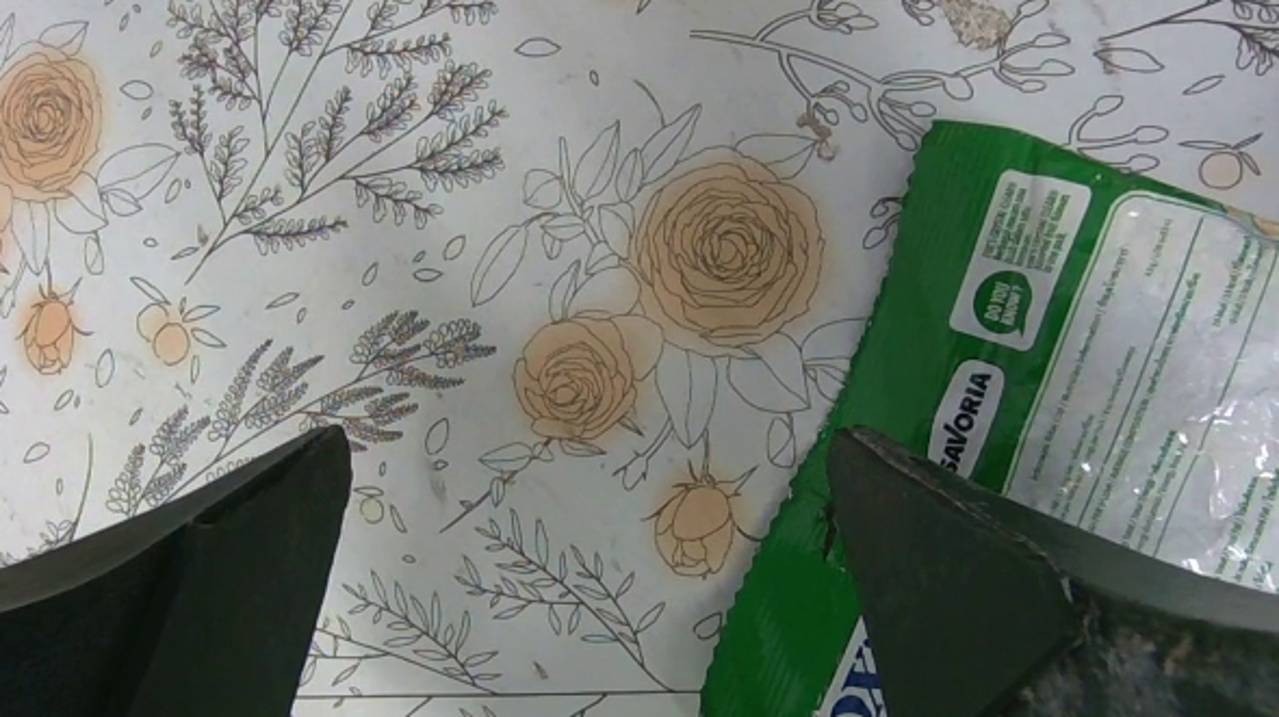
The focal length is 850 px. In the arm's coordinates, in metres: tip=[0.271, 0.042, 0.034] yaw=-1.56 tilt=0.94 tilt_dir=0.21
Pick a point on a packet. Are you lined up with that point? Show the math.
Packet: pixel (1069, 343)
Going straight down, the gripper lands at: (629, 437)
Gap right in the picture ~ 0.078 m
Gap up in the picture ~ 0.017 m
Picture right, in the arm's axes = (cos(yaw), sin(yaw)) = (cos(-1.56), sin(-1.56)) = (0.011, -1.000)
Picture up, in the arm's axes = (-sin(yaw), cos(yaw)) = (1.000, 0.011)
Move = gap right * picture right + gap up * picture up = 0.078 * (0.011, -1.000) + 0.017 * (1.000, 0.011) = (0.018, -0.078) m
New position = tip + move = (0.271, 0.042) + (0.018, -0.078) = (0.289, -0.036) m
Distance to move = sqrt(0.018**2 + (-0.078)**2) = 0.080 m
Lined up (within 0.02 m)? 0.080 >= 0.02, so no
